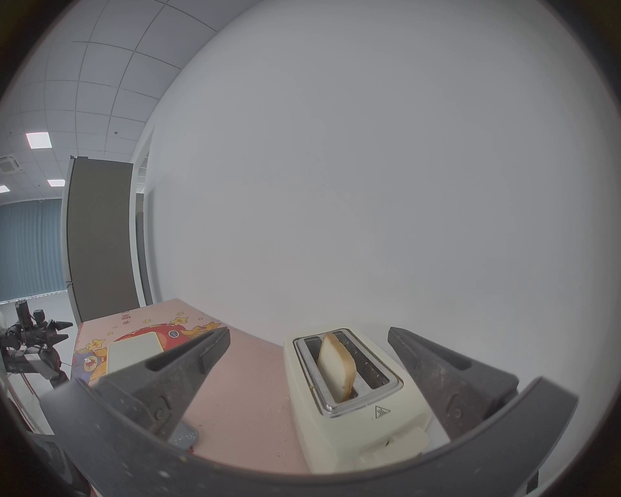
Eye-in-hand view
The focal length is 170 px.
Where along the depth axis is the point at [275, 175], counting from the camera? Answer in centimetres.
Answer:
42.3 centimetres.
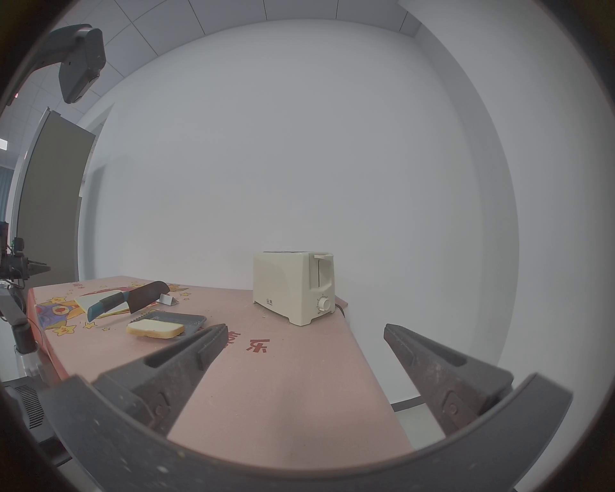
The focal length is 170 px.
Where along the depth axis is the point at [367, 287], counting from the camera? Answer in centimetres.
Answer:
63.3 centimetres.
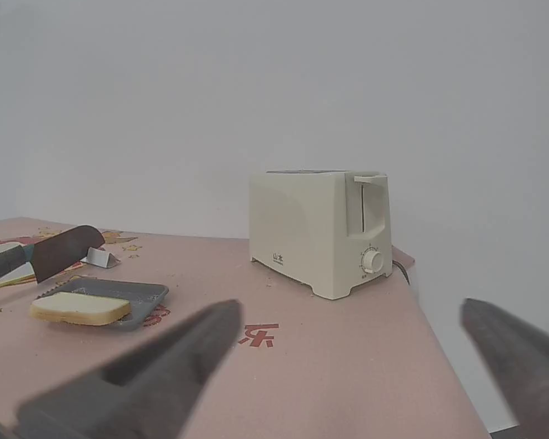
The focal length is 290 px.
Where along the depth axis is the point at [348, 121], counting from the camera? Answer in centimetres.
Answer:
59.2 centimetres.
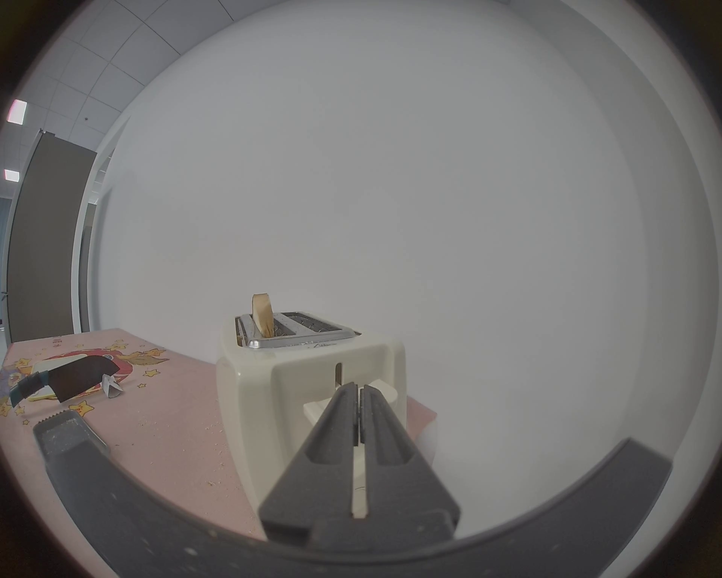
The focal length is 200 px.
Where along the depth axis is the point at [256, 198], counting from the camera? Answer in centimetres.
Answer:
38.6 centimetres.
